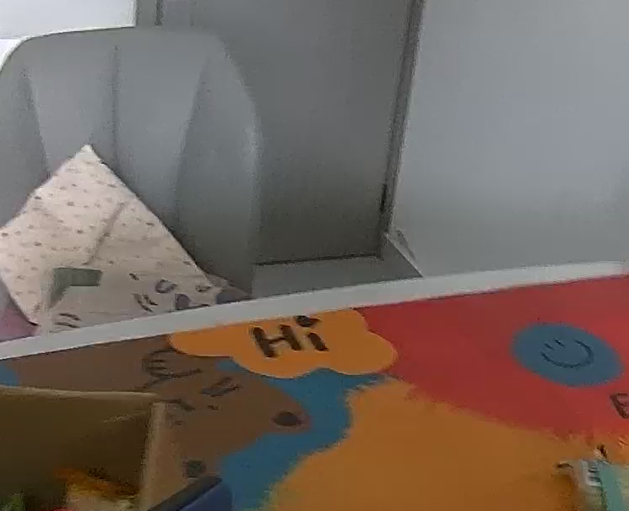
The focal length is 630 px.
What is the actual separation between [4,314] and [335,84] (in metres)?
1.339

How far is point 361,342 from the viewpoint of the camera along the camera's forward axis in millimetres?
477

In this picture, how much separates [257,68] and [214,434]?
1621 millimetres

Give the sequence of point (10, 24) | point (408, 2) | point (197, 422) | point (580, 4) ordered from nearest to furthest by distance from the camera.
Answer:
1. point (197, 422)
2. point (580, 4)
3. point (10, 24)
4. point (408, 2)

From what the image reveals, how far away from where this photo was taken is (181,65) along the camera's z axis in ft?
3.262

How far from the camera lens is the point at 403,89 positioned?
201.6cm

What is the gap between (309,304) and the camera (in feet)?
1.715

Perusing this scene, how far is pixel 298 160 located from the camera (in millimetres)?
2026

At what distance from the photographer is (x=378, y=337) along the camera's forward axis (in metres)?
0.485

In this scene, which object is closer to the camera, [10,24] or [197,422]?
[197,422]

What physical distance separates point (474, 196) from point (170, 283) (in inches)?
39.06

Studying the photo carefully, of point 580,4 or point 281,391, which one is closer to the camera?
point 281,391

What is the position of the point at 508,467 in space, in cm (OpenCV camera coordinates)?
(11.7, 12.9, 35.6)

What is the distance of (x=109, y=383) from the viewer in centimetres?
41.3

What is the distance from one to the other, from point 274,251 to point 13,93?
4.333 feet

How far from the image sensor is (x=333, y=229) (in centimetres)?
217.6

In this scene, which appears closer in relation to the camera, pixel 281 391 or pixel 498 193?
pixel 281 391

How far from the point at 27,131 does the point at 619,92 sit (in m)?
1.079

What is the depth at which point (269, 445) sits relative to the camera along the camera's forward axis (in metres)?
0.370

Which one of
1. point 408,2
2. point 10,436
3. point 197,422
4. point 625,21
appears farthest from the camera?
point 408,2

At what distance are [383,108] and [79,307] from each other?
4.665 ft

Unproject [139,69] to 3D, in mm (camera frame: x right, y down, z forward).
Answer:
(-297, -309, 990)

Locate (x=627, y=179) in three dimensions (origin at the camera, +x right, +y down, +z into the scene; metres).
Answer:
(0.604, -0.163, 1.121)
